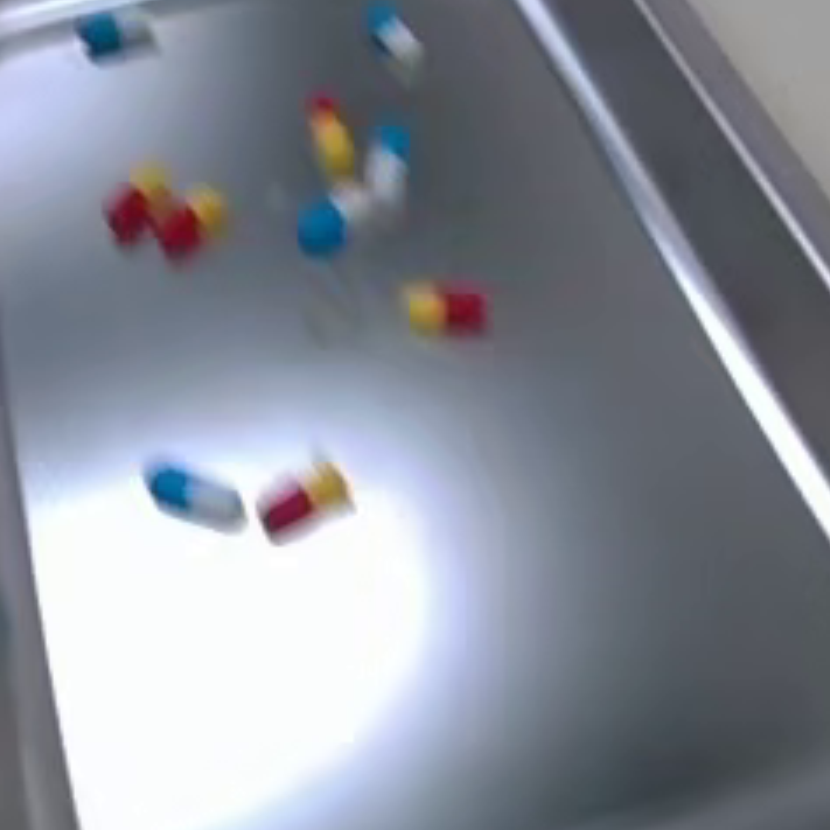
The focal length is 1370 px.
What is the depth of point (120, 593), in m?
0.276
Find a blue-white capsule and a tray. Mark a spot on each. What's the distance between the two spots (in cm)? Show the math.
Blue-white capsule: at (194, 499), depth ~ 28.7 cm
Tray: at (628, 677), depth ~ 25.9 cm
Offset across the image ~ 9.1 cm
Depth offset = 28.7 - 25.9 = 2.8 cm
Total distance = sqrt(offset across the image**2 + depth offset**2) = sqrt(9.1**2 + 2.8**2) = 9.5 cm
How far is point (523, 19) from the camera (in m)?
0.373
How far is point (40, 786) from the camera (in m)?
0.251
